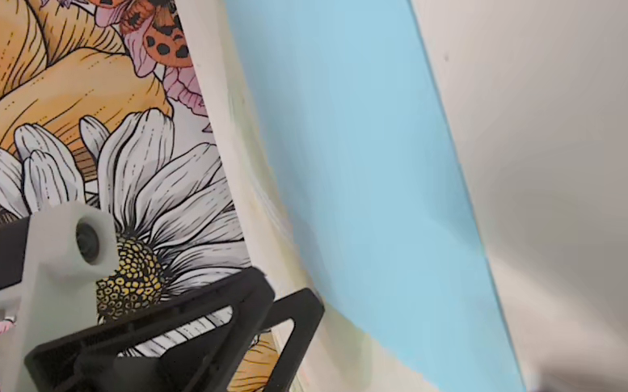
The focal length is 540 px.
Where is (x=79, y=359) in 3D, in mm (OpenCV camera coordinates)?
(-81, 53, 235)

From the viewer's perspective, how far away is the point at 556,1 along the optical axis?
0.054 meters

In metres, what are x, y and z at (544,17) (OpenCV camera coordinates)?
(0.027, -0.019, 0.057)

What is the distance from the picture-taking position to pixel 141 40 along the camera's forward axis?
0.578 m

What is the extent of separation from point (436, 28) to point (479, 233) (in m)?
0.040

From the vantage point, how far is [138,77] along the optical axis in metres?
0.590

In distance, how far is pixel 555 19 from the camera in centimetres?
5.6

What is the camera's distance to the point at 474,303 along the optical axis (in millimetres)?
116

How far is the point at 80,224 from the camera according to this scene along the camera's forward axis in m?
0.306

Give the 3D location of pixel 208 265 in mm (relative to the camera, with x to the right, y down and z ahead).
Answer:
(-109, 68, 678)

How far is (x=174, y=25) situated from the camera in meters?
0.581

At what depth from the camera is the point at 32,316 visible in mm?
275

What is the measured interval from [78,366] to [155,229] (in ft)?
1.387

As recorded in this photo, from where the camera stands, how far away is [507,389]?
0.390ft

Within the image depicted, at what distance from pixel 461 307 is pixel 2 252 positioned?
0.252 m
